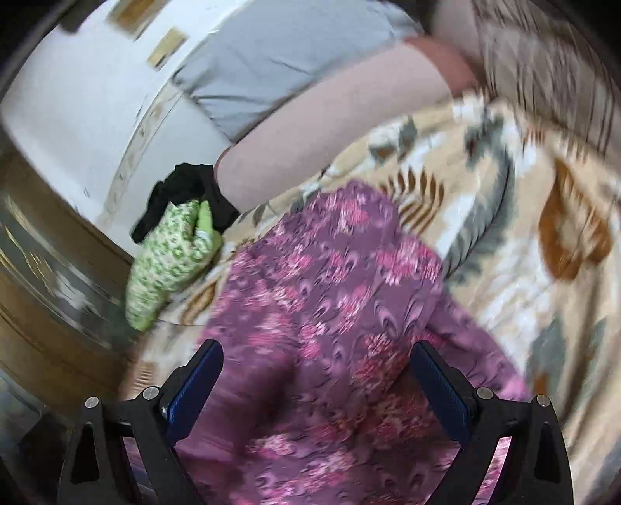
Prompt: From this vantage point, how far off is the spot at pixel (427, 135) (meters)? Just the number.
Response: 0.355

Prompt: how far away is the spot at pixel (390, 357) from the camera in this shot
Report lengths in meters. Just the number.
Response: 0.181

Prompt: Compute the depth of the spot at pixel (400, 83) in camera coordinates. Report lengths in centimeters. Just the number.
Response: 35.3

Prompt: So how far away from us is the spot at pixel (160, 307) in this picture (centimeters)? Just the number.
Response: 68.3

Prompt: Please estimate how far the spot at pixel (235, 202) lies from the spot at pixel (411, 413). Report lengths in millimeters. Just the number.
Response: 607

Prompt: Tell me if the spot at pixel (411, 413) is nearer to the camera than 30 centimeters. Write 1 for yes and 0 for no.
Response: 1

